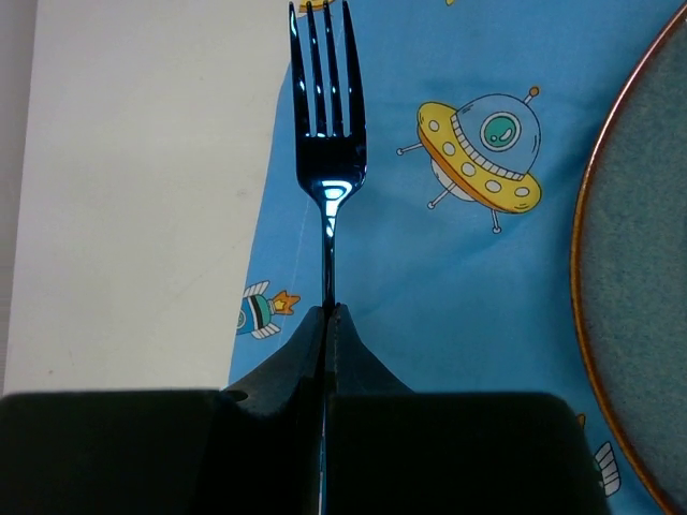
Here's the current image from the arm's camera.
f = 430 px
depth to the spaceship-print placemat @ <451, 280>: 168 mm
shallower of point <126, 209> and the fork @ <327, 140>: the fork @ <327, 140>
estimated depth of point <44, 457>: 31 mm
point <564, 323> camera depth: 148 mm
